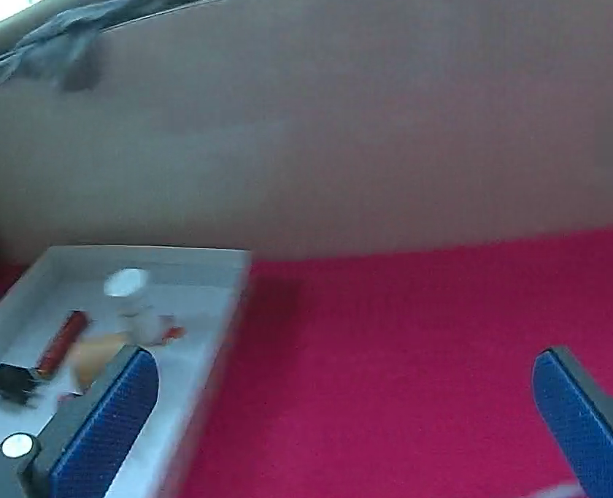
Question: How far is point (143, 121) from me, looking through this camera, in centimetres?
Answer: About 37.6 centimetres.

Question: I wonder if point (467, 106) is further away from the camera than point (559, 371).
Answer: Yes.

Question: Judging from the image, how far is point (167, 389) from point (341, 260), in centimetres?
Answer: About 19.9 centimetres.

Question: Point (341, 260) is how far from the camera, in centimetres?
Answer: About 42.7 centimetres.

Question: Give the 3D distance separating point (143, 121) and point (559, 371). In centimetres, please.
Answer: About 38.1 centimetres.

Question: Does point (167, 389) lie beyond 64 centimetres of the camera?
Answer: No.

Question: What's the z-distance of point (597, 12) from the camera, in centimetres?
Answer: About 27.0 centimetres.

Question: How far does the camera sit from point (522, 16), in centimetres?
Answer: About 28.6 centimetres.

